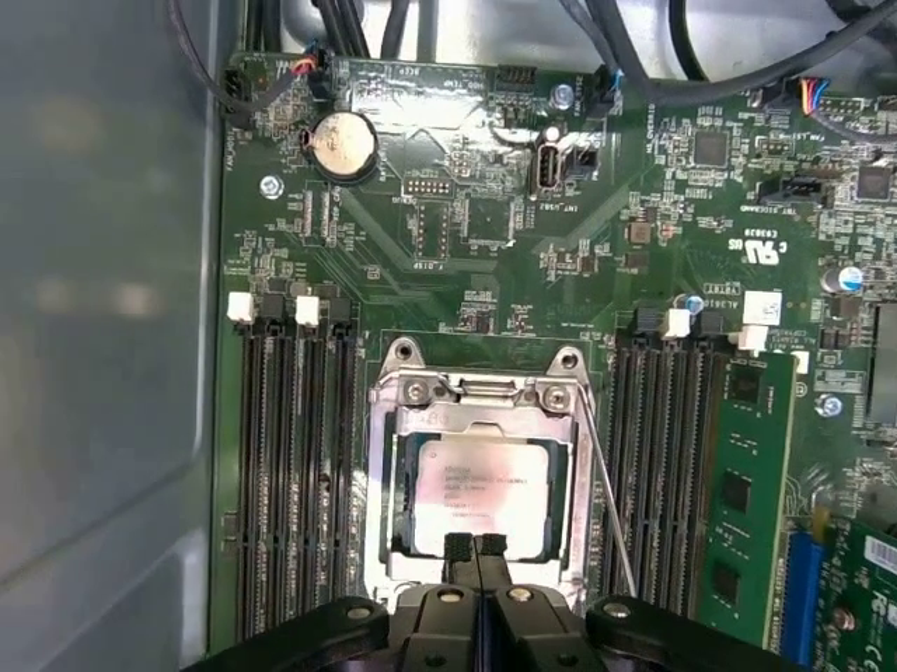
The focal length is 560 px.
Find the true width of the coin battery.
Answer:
The real width of the coin battery is roughly 2.2 cm.
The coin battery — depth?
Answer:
Looking through the camera, the coin battery is about 17.7 cm away.
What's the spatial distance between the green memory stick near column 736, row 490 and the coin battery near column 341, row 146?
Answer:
The green memory stick and the coin battery are 16.6 cm apart.
